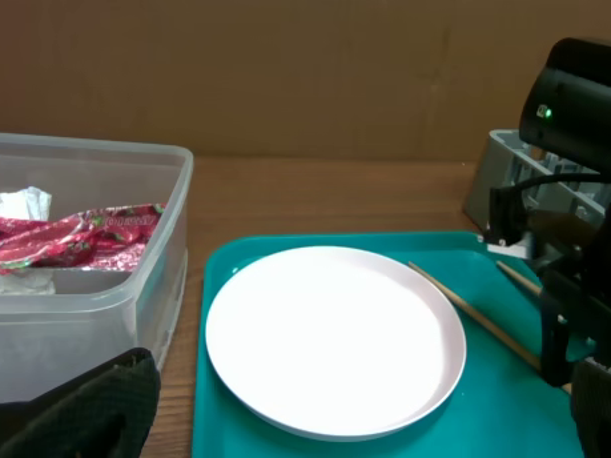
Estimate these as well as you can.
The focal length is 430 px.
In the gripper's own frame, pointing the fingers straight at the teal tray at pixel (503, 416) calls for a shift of 0.093 m right and 0.175 m down.
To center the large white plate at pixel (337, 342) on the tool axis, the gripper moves 0.022 m left and 0.151 m down.
